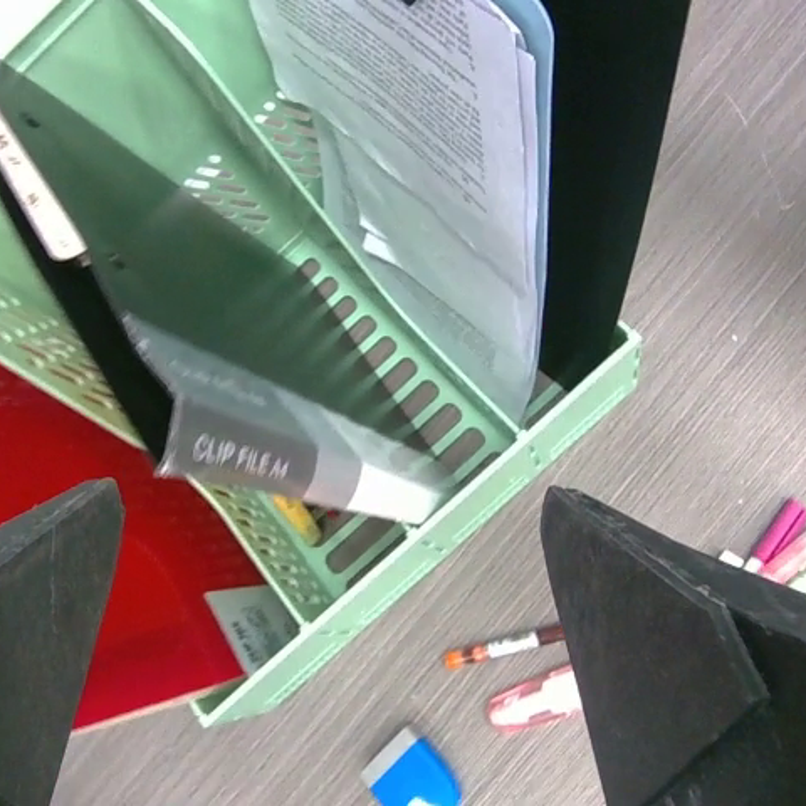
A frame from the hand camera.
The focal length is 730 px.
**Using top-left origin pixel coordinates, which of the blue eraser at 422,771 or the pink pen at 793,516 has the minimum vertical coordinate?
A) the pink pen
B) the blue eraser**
A) the pink pen

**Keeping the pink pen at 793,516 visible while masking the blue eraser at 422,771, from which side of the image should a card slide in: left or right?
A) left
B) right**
A) left

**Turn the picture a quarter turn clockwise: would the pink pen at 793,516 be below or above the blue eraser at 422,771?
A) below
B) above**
A) below

